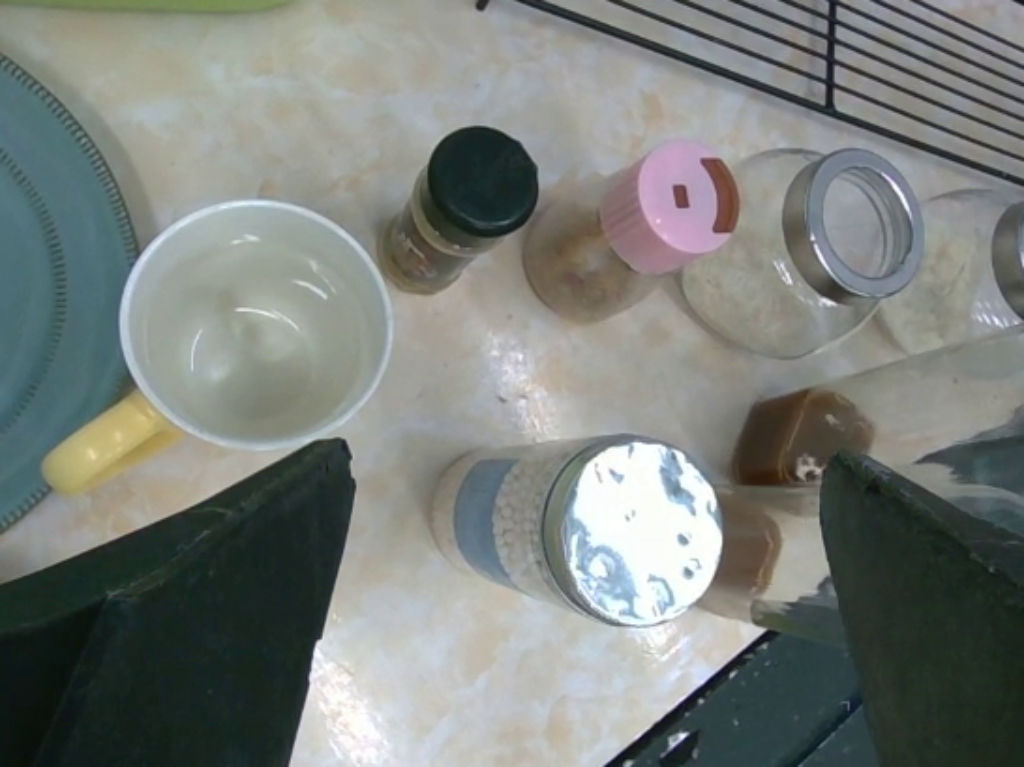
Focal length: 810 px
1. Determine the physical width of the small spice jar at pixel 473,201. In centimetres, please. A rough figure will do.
approximately 3cm
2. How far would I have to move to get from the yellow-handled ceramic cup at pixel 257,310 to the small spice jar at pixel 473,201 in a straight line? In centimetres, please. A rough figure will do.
approximately 12cm
